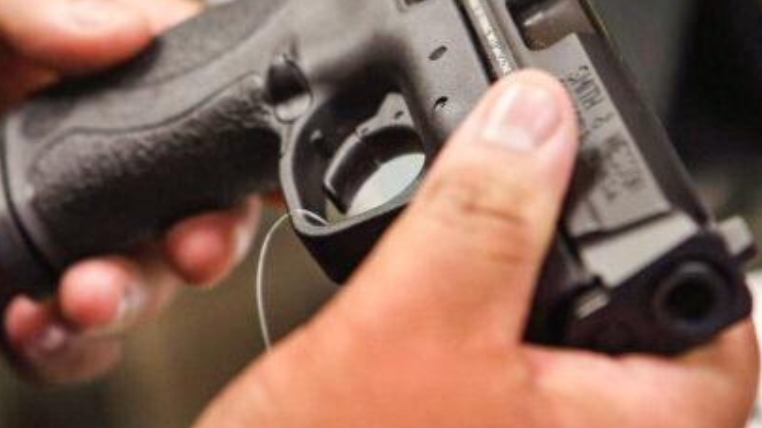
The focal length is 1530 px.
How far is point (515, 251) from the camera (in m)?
0.29
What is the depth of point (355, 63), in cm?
36.1
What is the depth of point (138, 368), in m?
0.56
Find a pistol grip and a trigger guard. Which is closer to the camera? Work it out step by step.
Pistol grip: at (134, 144), depth: about 38.2 cm
Trigger guard: at (332, 234), depth: about 33.3 cm
Compare the depths: 33.3 < 38.2
Closer: trigger guard
